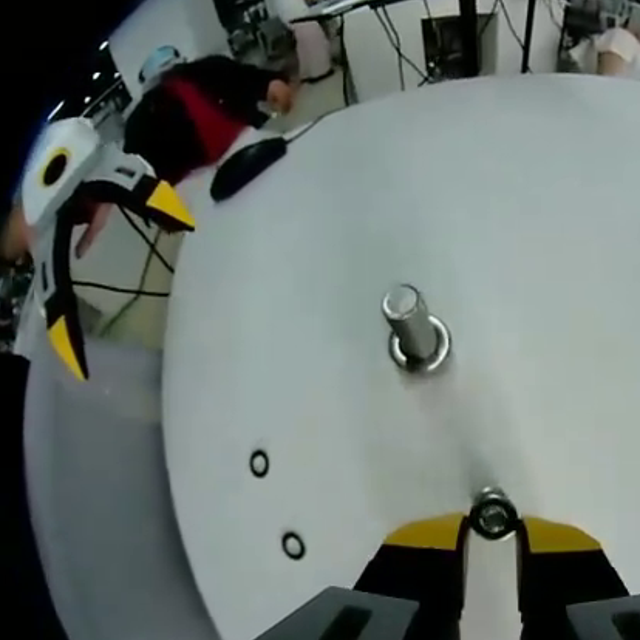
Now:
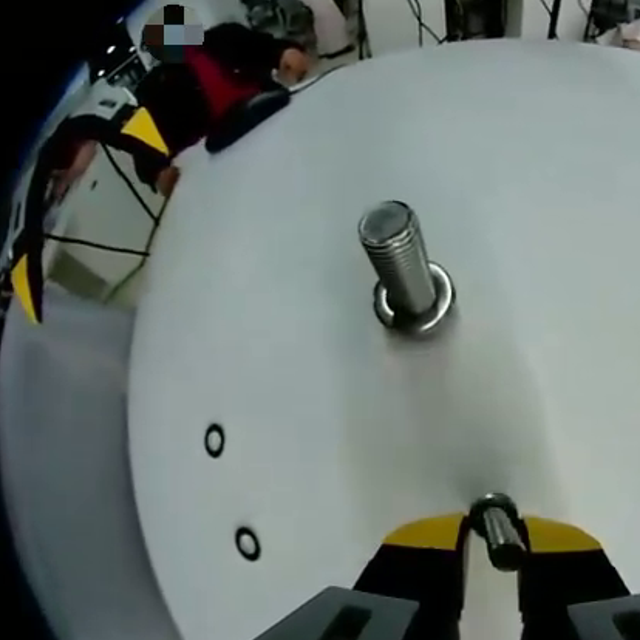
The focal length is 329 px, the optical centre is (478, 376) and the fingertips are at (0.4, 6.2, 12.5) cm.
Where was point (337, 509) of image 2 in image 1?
[368, 511]
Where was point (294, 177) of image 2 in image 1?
[301, 227]
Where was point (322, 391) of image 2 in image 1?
[349, 419]
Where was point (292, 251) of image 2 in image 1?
[310, 298]
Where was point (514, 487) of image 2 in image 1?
[509, 489]
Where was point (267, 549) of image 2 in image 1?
[311, 549]
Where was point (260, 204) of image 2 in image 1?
[272, 254]
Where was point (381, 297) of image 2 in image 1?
[394, 344]
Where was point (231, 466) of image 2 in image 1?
[276, 483]
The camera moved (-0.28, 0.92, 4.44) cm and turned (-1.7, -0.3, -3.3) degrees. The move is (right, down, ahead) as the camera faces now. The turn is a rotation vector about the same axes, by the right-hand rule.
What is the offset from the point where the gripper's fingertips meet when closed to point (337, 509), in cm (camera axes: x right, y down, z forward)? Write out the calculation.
Match in image 1: (368, 511)
Lens distortion: too large to triangulate
Estimated depth ≈ 13.2 cm
Right of the camera ≈ -6.4 cm
Down from the camera ≈ 6.1 cm
From the fingertips = (right, down, depth) − fingertips = (-6.4, 6.1, 13.2) − (0.4, 6.2, 12.5) = (-6.8, -0.1, 0.7) cm
Would the fingertips close on that exact spot? no
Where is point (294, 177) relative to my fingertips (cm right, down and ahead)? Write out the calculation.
Match in image 1: (301, 227)
Lens distortion: too large to triangulate
Estimated depth ≈ 18.4 cm
Right of the camera ≈ -13.8 cm
Down from the camera ≈ -14.9 cm
From the fingertips = (right, down, depth) − fingertips = (-13.8, -14.9, 18.4) − (0.4, 6.2, 12.5) = (-14.2, -21.1, 5.9) cm
Would the fingertips close on that exact spot? no
